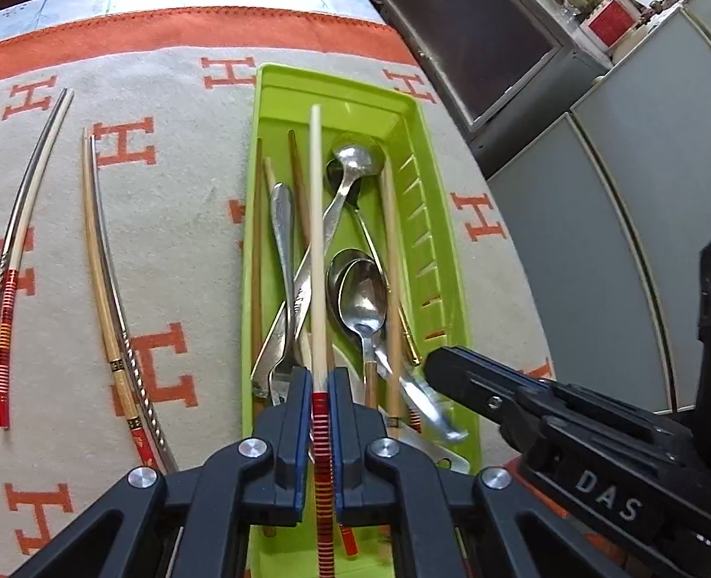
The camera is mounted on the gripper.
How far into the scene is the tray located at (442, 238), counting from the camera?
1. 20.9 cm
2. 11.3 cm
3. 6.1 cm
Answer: 1
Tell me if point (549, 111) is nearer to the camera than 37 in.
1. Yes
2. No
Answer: 1
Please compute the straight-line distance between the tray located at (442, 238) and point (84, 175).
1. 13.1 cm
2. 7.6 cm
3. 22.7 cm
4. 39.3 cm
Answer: 3
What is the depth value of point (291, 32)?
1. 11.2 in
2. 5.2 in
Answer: 1
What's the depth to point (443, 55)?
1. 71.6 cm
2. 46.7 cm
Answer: 1
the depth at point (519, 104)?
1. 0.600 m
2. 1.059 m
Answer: 1
